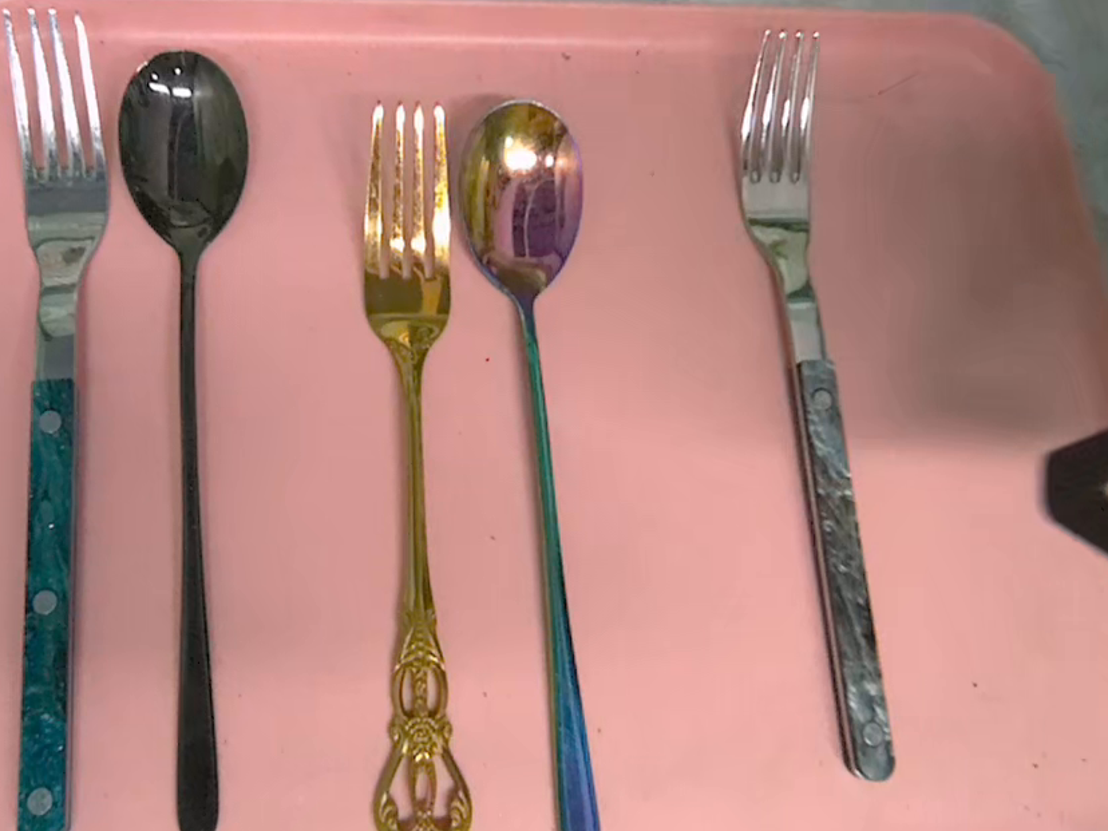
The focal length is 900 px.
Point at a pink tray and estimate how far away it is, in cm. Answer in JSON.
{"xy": [1049, 681], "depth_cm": 27.2}
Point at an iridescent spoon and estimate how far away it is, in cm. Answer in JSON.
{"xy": [522, 162], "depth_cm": 27.2}
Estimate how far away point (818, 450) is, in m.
0.276
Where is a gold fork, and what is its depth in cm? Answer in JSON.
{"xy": [407, 179], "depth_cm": 29.1}
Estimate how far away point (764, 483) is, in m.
0.278
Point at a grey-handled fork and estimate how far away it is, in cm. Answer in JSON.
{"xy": [791, 56], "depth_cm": 32.2}
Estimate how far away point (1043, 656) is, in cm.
27.4
